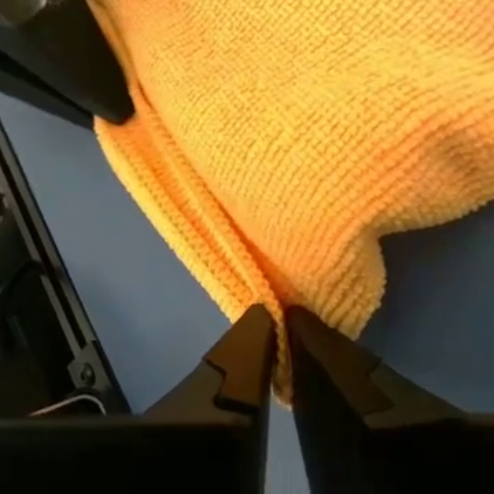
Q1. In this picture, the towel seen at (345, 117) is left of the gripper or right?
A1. right

